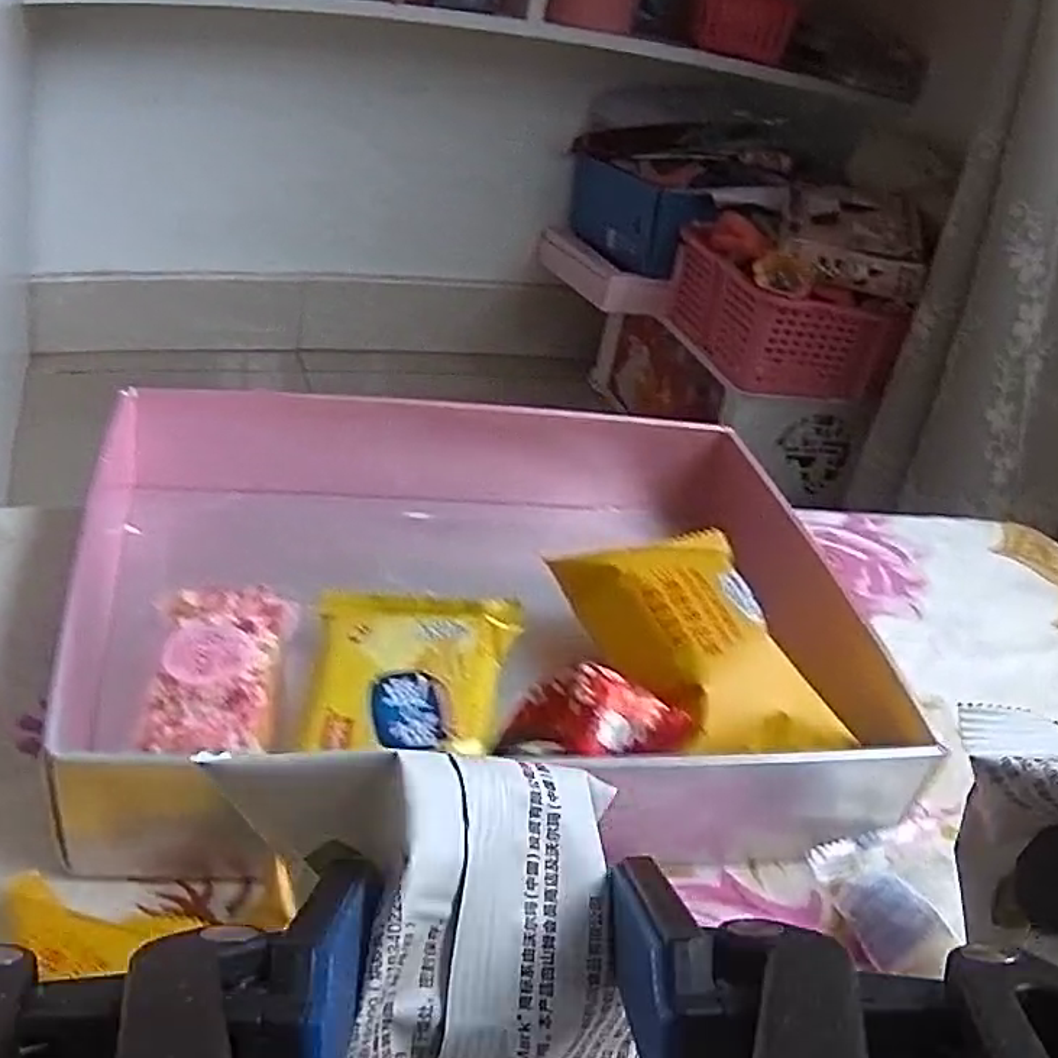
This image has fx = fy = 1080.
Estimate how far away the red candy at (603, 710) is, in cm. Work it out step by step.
Physical size ≈ 5.0 cm
Endpoints: (518, 706), (690, 715)
Apparent size = √((690 - 518)² + (715 - 706)²) = 172 px
Depth = focal length × physical size / apparent size = 1080 × 5.0 / 172 = 31.4 cm
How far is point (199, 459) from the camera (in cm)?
40.9
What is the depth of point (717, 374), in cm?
106.3
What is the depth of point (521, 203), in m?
1.24
